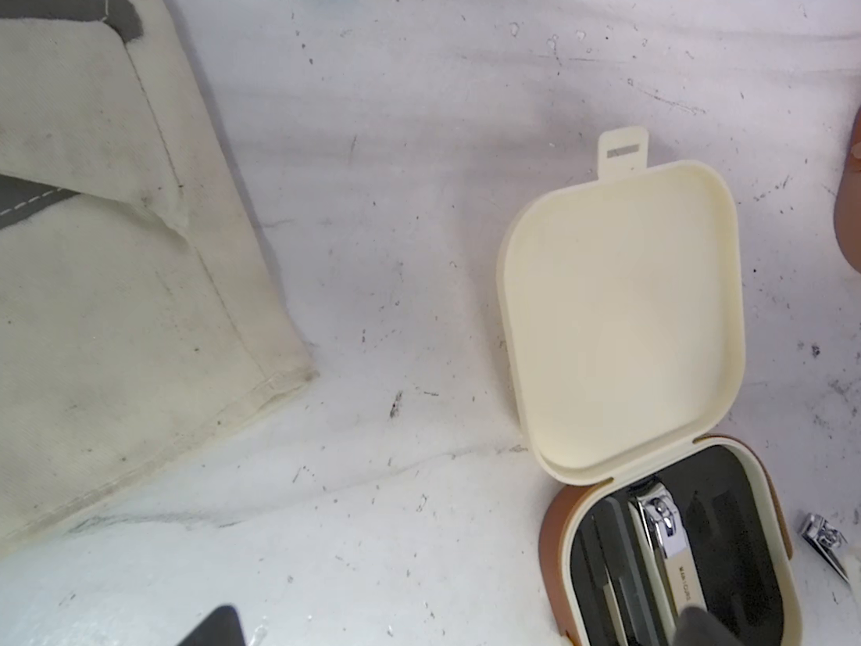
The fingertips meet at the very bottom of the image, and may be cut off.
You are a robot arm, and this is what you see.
how much do i slide the jaws over and up or down so they're lined up on the case located at (621, 298)
A: right by 61mm / up by 7mm
B: left by 61mm / up by 7mm
Answer: A
Please estimate how far the case located at (621, 298) lies ahead of the gripper tips along its pointing axis.
A: 295mm
B: 132mm
C: 197mm
D: 440mm
Answer: B
